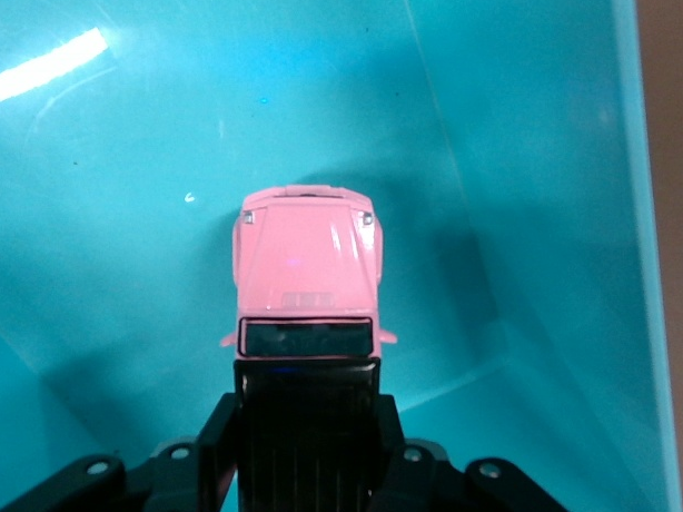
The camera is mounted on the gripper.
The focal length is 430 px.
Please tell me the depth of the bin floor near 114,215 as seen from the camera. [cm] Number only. 18.5
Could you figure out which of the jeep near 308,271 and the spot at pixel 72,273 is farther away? spot at pixel 72,273
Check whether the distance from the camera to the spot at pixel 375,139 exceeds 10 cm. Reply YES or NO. YES
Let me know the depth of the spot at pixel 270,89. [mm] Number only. 175
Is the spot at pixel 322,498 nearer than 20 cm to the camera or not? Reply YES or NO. YES
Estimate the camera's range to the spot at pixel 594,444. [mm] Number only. 180
